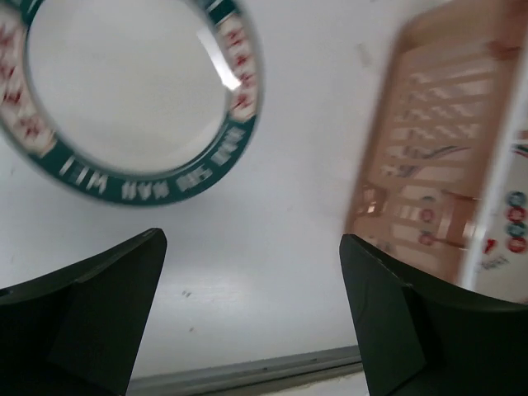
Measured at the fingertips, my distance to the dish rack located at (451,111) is 11.0 inches.
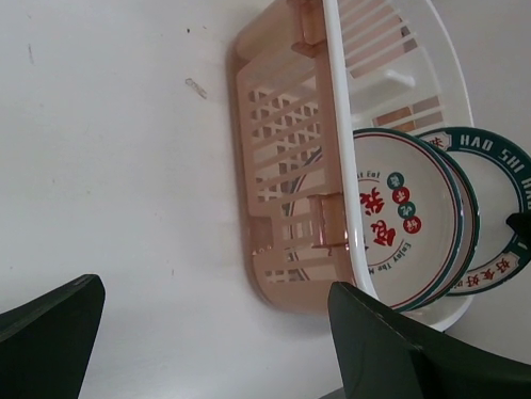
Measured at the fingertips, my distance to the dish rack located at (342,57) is 11.3 inches.
